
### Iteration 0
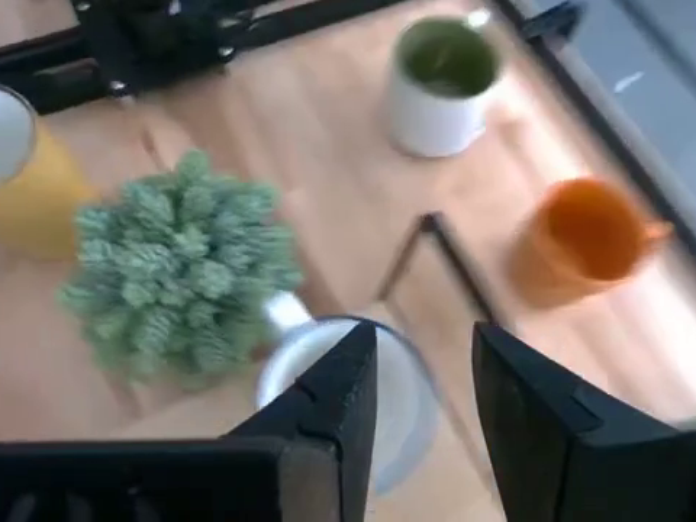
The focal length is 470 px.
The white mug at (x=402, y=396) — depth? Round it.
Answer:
About 9 inches.
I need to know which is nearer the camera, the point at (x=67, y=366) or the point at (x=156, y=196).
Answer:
The point at (x=156, y=196).
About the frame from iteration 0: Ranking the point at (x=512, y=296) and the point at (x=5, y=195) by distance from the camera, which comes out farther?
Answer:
The point at (x=512, y=296).

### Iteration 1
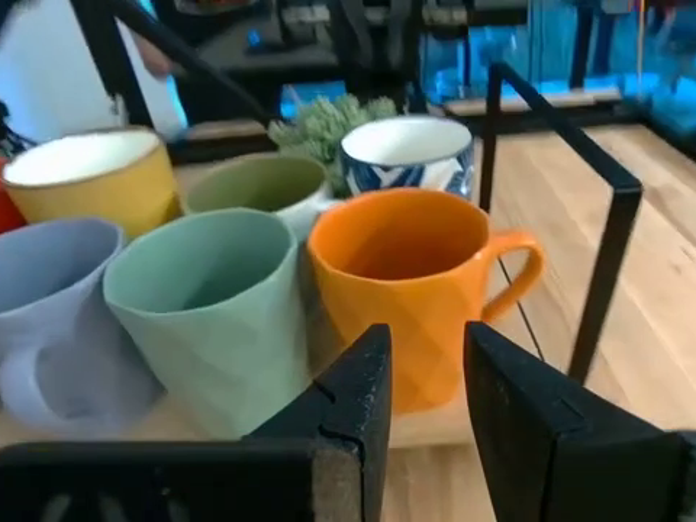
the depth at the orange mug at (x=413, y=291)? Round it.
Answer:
About 8 inches.
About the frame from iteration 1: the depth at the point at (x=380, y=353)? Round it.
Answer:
About 3 inches.
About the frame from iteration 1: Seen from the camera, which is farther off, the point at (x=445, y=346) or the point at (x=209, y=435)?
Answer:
The point at (x=209, y=435).
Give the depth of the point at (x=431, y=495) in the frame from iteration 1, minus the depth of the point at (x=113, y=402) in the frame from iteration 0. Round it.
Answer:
-4 inches.
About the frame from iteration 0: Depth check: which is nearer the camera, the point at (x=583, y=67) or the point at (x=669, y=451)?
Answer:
The point at (x=669, y=451).
